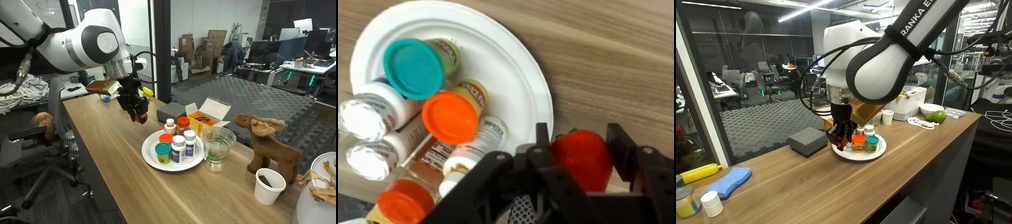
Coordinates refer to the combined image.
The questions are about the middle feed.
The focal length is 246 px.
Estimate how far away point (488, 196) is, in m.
0.098
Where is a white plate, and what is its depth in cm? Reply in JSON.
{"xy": [509, 69], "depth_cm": 24.4}
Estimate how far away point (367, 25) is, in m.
0.251
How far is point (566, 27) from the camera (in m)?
0.221
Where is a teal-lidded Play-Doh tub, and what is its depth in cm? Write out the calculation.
Location: (414, 69)
Edges: (421, 40), (422, 99)
Span in the image = sqrt((422 - 421)^2 + (99 - 40)^2) = 59 px
Physical span ≈ 4.9 cm
Depth = focal length * physical span / span in the image = 246 * 4.9 / 59 = 20.4 cm
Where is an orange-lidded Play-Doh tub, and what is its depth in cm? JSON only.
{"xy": [450, 119], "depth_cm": 21.6}
